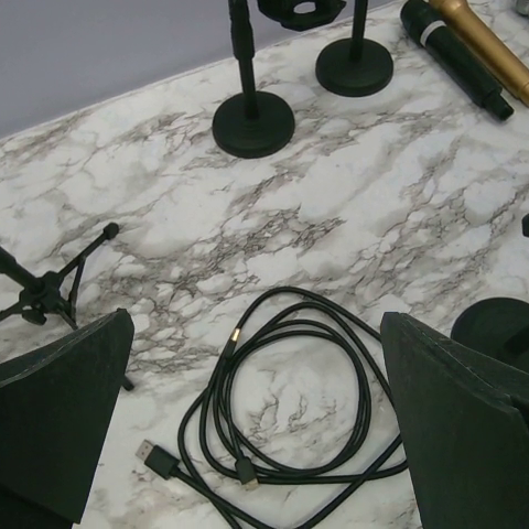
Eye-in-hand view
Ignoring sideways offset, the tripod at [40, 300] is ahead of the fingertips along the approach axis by 15.6 cm.
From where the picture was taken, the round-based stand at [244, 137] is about 55.1 cm away.
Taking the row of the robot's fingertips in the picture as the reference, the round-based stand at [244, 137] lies above it.
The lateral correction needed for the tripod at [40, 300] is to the left.
